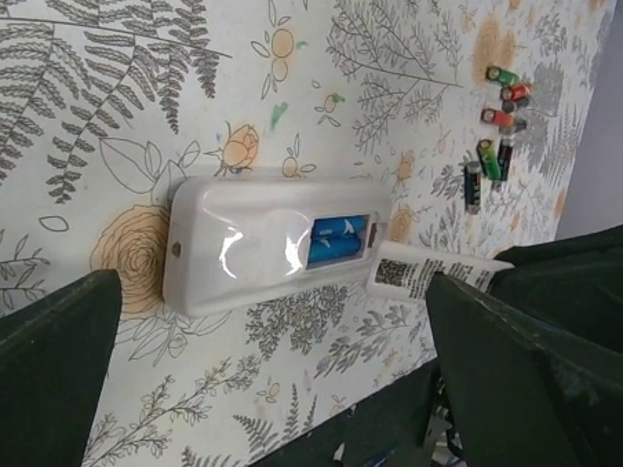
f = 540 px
Question: Which is closer: the spot at pixel <494, 98>, the spot at pixel <237, 353>?
Answer: the spot at pixel <237, 353>

Question: how far between the spot at pixel <157, 436> and the spot at pixel <546, 329>
Answer: ~15.9 cm

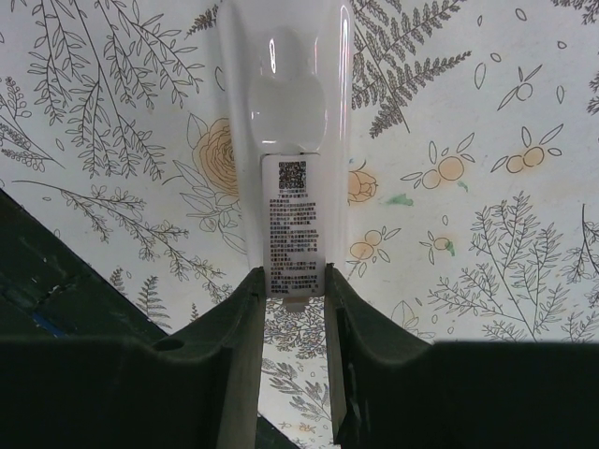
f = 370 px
Question: Which is closer: the spot at pixel <558, 303>, the spot at pixel <239, 131>?
Answer: the spot at pixel <239, 131>

Question: how far between the spot at pixel <327, 107> and the spot at pixel <239, 131>
Answer: ~3.5 cm

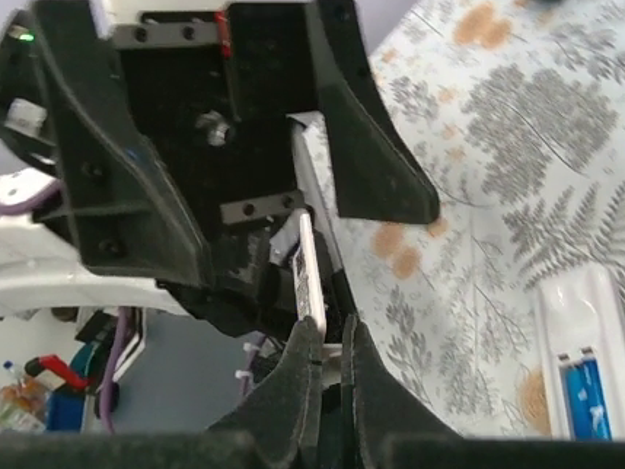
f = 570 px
Question: Which is closer: the spot at pixel <519, 428>, the spot at pixel <111, 45>?
Answer: the spot at pixel <111, 45>

Question: how far between the spot at pixel <583, 264> and the spot at pixel <519, 428>
Answer: ~10.7 cm

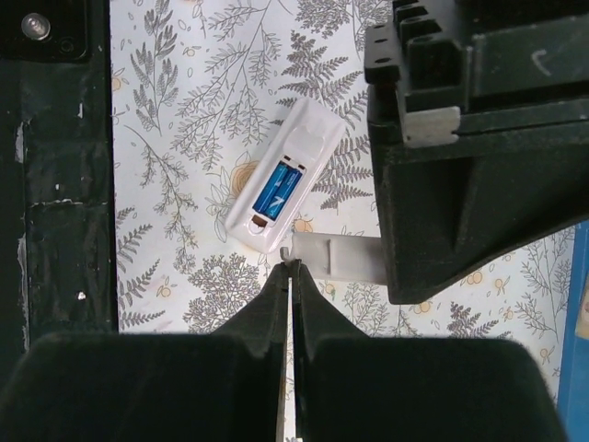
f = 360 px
Question: how far between the spot at pixel <169, 203> and the spot at pixel <10, 181>
Answer: ~12.1 cm

